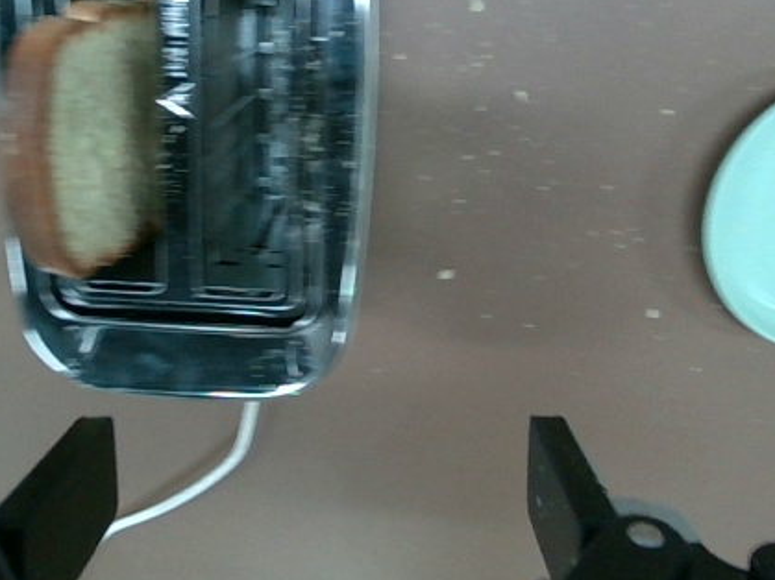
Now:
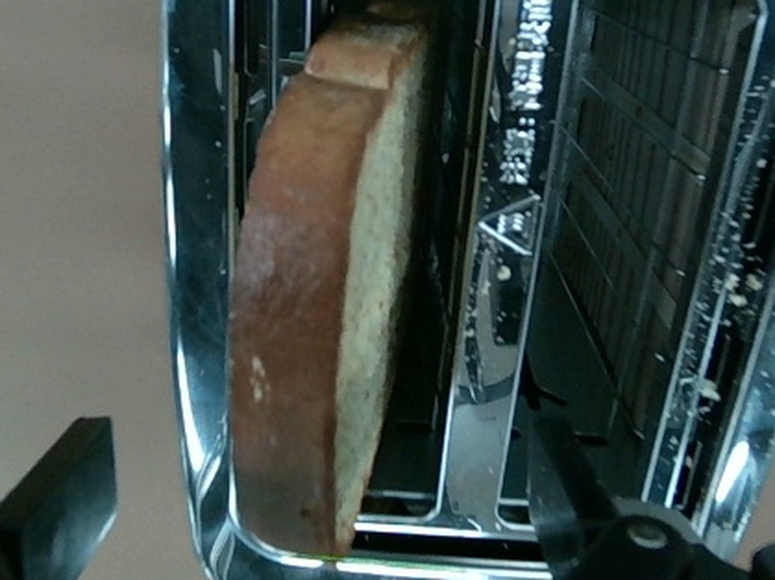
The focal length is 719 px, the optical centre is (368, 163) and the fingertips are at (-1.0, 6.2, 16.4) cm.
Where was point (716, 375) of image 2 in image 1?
[310, 195]
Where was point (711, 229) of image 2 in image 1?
[286, 104]
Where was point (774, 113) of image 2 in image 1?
[305, 39]
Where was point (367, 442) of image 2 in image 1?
[101, 223]
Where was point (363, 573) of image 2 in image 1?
[120, 329]
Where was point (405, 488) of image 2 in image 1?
[146, 280]
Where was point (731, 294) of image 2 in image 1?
[303, 140]
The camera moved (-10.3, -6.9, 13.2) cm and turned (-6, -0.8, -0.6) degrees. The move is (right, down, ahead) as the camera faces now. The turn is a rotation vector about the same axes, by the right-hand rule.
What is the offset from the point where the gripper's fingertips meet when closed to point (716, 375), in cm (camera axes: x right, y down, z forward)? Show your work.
Same point in image 1: (310, 195)
Lens distortion: small
Corrected for the turn = (310, 195) rotated by (6, 0.8, 0.6) degrees = (320, 119)
Shift in x = 320 - 716 = -396 px
Pixels from centre = 320 - 368 = -48 px
Depth = (focal length * move right - pixels from centre * move ahead) / shift = (719 * (-10.3) - (-48) * 13.2) / (-396) = (-7405.7 - (-633.6)) / (-396) = -6772.1 / (-396) = 17.1 cm
Right of the camera = (x - centre x) * depth / focal length = (716 - 368) * 17.1 / 719 = 8.3 cm
Down from the camera = (y - centre y) * depth / focal length = (375 - 163) * 17.1 / 719 = 5.0 cm
From the fingertips = (right, down, depth) - fingertips = (8.3, 5.0, 17.1) - (-1.0, 6.2, 16.4) = (9.3, -1.2, 0.7) cm
Between the fingers? no
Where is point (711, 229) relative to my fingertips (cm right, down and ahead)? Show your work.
Same point in image 1: (286, 104)
Lens distortion: small
Corrected for the turn = (286, 104) rotated by (6, 0.8, 0.6) degrees = (296, 27)
Shift in x = 296 - 711 = -415 px
Pixels from centre = 296 - 368 = -72 px
Depth = (focal length * move right - pixels from centre * move ahead) / shift = (719 * (-10.3) - (-72) * 13.2) / (-415) = (-7405.7 - (-950.4)) / (-415) = -6455.3 / (-415) = 15.6 cm
Right of the camera = (x - centre x) * depth / focal length = (711 - 368) * 15.6 / 719 = 7.4 cm
Down from the camera = (y - centre y) * depth / focal length = (229 - 163) * 15.6 / 719 = 1.4 cm
From the fingertips = (right, down, depth) - fingertips = (7.4, 1.4, 15.6) - (-1.0, 6.2, 16.4) = (8.4, -4.8, -0.8) cm
Between the fingers? no
